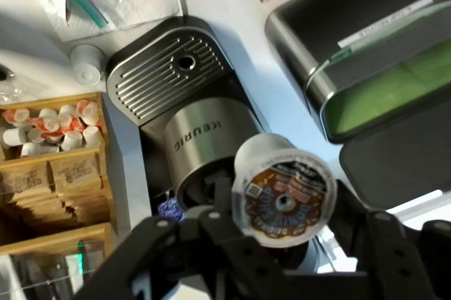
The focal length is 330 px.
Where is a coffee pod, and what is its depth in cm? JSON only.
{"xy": [284, 185], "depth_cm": 14.6}
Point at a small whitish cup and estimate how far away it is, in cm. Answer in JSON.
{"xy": [72, 139], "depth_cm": 56.4}
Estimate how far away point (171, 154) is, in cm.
37.3
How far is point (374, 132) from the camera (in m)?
0.477
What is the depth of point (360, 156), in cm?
47.5
